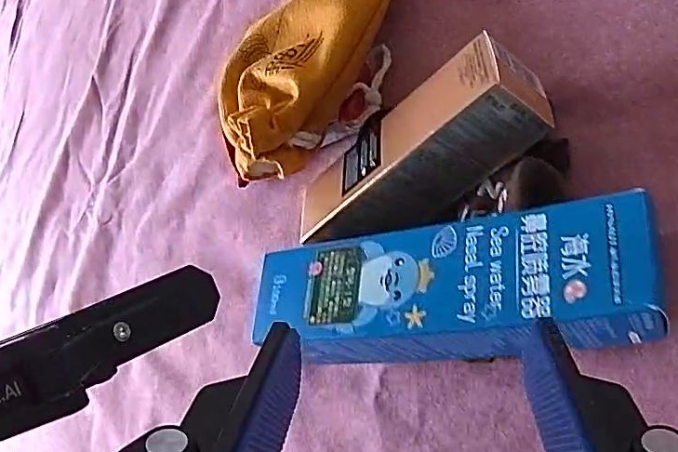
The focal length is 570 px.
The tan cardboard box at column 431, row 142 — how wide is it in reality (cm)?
5.0
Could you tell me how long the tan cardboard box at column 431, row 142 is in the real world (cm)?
11.5
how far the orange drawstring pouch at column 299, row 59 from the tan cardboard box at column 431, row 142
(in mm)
101
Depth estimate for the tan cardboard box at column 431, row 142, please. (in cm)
22.2
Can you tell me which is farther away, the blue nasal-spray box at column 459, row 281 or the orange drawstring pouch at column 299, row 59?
orange drawstring pouch
